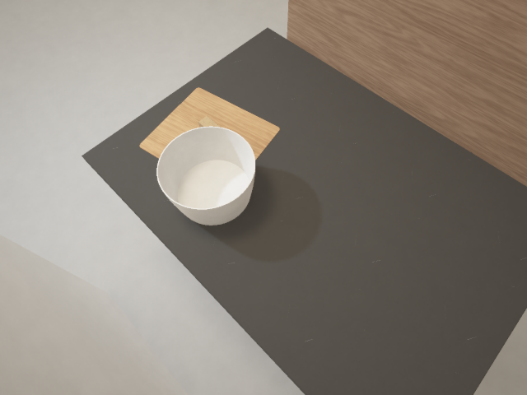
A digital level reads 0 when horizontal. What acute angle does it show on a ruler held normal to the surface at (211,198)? about 90 degrees
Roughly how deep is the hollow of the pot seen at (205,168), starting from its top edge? about 10.4 cm
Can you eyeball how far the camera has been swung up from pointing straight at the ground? about 28 degrees
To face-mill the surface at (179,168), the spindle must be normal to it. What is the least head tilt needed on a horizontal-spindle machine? about 9 degrees
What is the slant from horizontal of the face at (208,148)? about 81 degrees
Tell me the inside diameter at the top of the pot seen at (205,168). about 19.5 cm
